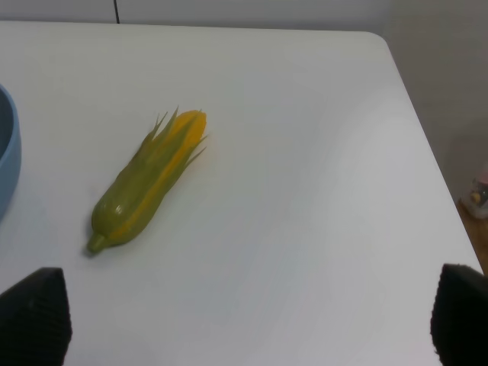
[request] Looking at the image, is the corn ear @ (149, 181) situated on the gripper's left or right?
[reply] That's left.
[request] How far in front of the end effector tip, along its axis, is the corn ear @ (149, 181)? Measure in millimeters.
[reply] 319 mm from the fingertips.
